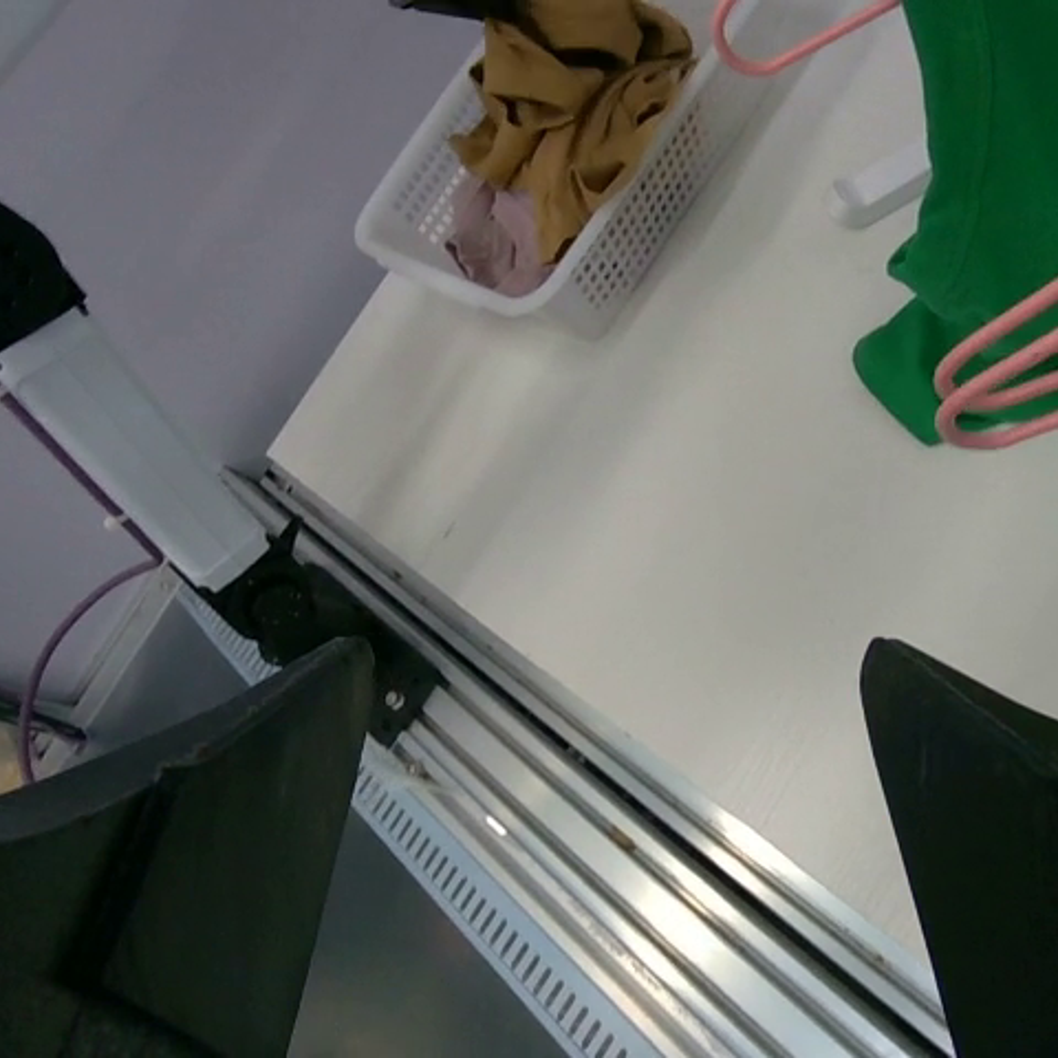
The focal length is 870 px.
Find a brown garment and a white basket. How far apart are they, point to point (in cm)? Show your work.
Brown garment: pixel (560, 137), depth ≈ 63.6 cm
White basket: pixel (408, 214), depth ≈ 75.9 cm
Difference across the image ≈ 14.4 cm
Depth difference = 75.9 − 63.6 = 12.3 cm
Total distance = √(difference across the image² + depth difference²) = √(14.4² + 12.3²) = 18.9 cm
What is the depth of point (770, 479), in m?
0.57
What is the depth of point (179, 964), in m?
0.08
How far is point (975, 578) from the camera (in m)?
0.49
